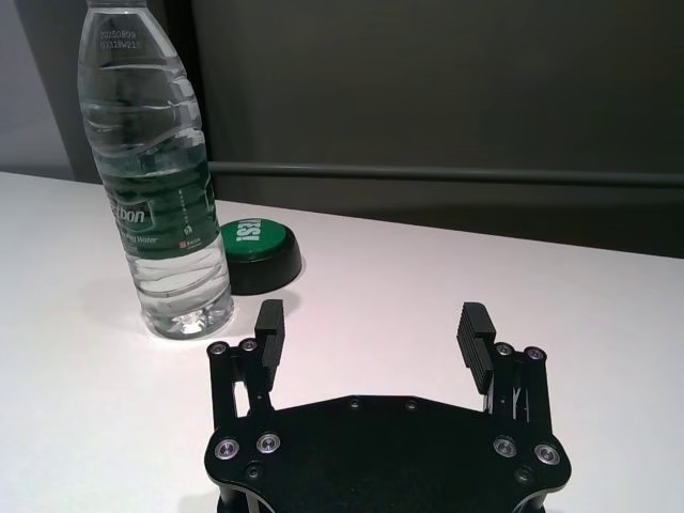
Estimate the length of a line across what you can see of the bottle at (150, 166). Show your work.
Actual span ≈ 5.9 cm
Edges: (101, 176), (206, 155)
Apparent span = √((206 - 101)² + (176 - 155)²) = 107 px
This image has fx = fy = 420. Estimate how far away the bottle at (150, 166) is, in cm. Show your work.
Depth = focal length × actual span / apparent span = 420 × 5.9 / 107 = 23.2 cm
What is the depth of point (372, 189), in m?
0.944
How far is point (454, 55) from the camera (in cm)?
77.2
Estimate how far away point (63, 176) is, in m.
0.607
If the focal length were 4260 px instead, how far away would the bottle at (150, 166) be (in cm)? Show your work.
Depth = focal length × actual span / apparent span = 4260 × 5.9 / 107 = 234.9 cm
